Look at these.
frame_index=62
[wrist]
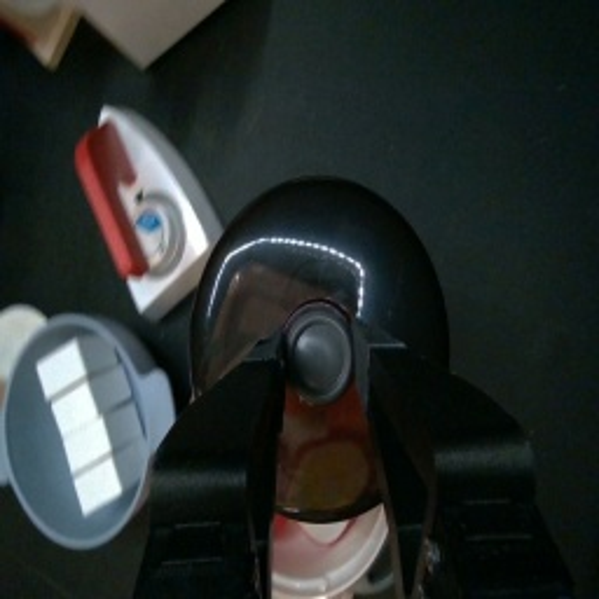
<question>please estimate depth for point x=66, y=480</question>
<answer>0.300 metres</answer>
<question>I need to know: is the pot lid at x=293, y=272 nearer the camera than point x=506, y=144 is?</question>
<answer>Yes</answer>
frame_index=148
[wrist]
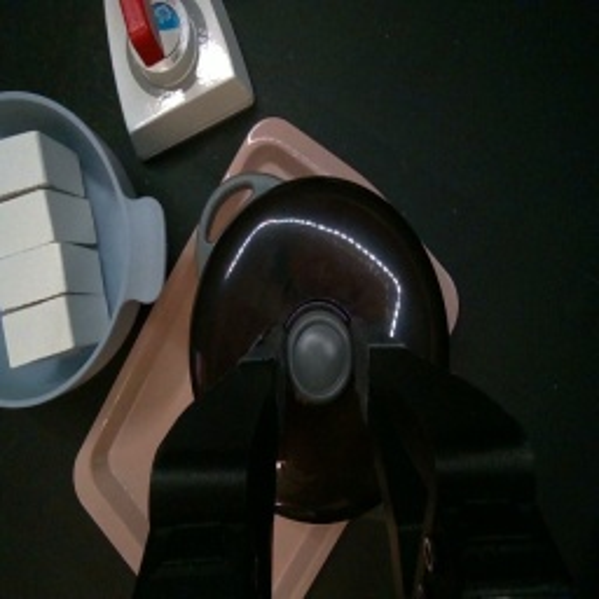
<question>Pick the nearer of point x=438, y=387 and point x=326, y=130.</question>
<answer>Point x=438, y=387</answer>
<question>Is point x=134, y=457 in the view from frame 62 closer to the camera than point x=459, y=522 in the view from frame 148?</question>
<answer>No</answer>
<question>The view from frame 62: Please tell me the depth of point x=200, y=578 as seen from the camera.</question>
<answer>0.066 metres</answer>
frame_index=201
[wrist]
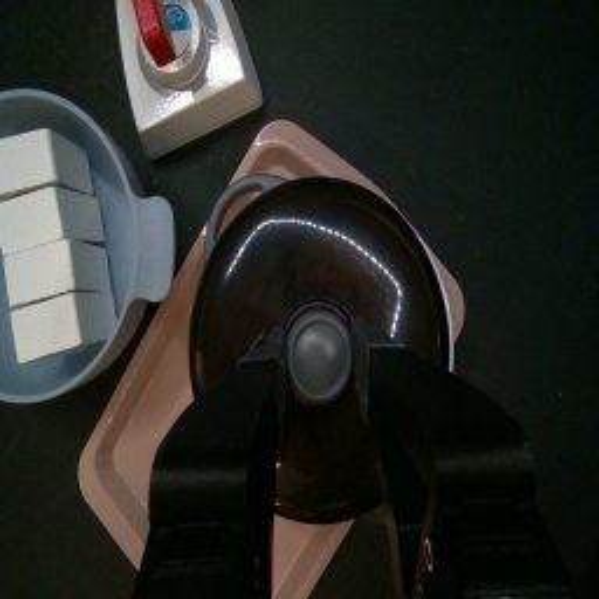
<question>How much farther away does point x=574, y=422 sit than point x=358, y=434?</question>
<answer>0.087 metres</answer>
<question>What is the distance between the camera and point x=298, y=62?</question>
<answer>0.247 metres</answer>
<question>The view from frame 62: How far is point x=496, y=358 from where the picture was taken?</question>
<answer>0.250 metres</answer>
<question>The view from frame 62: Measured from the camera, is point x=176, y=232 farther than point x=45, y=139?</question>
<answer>No</answer>
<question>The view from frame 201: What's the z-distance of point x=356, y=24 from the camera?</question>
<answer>0.244 metres</answer>
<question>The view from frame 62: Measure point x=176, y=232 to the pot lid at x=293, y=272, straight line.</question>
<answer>0.158 metres</answer>
